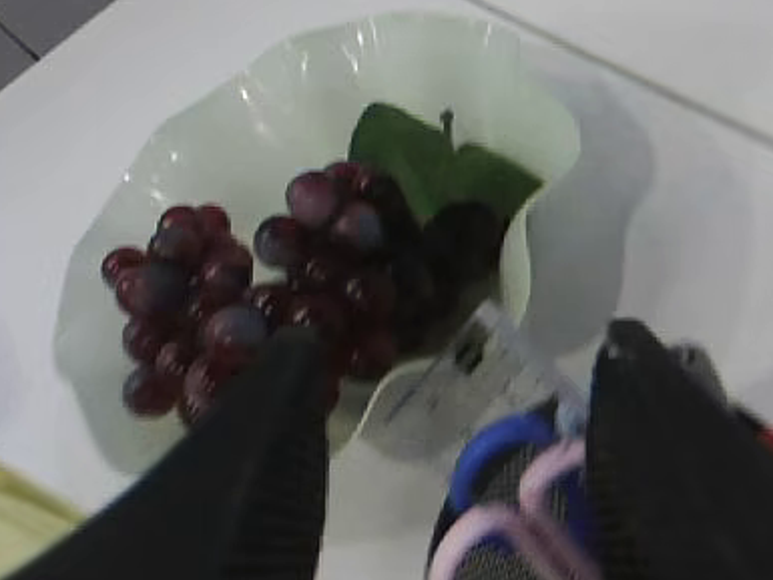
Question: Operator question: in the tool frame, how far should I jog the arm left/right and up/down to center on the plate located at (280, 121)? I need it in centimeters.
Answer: It's 7.4 cm left and 10.7 cm down in the gripper's frame.

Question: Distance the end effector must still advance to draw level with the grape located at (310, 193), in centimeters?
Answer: That'd be 18.8 cm.

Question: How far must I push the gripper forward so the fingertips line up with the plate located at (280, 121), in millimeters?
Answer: Close to 326 mm.

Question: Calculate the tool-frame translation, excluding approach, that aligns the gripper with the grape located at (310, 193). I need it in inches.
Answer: Go 1.7 in left and 2.9 in down.

